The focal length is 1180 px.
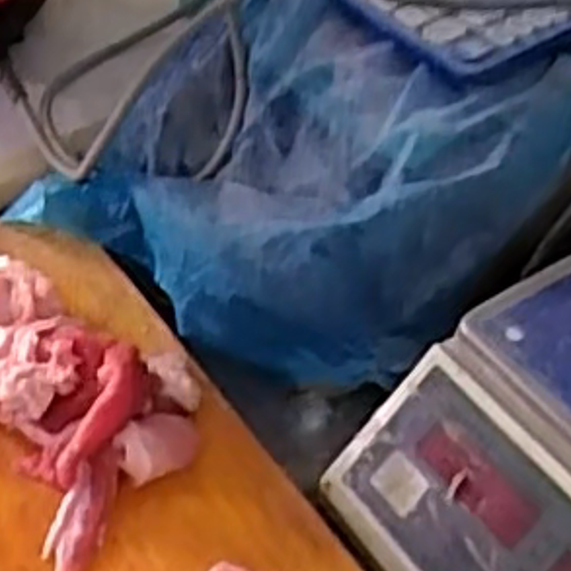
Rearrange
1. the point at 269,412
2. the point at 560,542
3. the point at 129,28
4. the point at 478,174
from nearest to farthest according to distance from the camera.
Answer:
the point at 560,542, the point at 478,174, the point at 269,412, the point at 129,28

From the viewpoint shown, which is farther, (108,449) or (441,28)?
(441,28)

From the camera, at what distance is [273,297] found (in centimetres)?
64.8

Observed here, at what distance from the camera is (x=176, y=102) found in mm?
754

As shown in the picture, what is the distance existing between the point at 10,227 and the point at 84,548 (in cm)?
23.6

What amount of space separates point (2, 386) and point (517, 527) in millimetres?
264

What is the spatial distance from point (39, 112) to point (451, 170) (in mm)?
322

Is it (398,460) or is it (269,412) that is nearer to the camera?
(398,460)

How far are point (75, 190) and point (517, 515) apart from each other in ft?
1.088

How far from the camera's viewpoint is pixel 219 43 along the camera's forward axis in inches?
28.86

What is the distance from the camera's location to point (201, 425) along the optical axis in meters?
0.639

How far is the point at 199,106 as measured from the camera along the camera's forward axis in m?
0.749

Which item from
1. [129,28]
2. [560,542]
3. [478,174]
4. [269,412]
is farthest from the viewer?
[129,28]

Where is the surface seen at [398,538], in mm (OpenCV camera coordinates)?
(56, 127, 606)

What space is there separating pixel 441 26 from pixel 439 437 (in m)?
0.235

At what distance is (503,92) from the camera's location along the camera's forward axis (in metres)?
0.656

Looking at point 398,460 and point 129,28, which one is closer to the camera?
point 398,460

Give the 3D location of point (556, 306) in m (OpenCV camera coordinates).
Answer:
(0.134, 0.010, 0.610)

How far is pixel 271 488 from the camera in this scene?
617mm

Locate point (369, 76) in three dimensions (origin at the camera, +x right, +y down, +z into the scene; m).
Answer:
(0.047, -0.119, 0.680)

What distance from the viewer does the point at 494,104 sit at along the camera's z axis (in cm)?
65.4

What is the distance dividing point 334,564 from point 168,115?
0.311 metres

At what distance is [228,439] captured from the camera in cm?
63.8
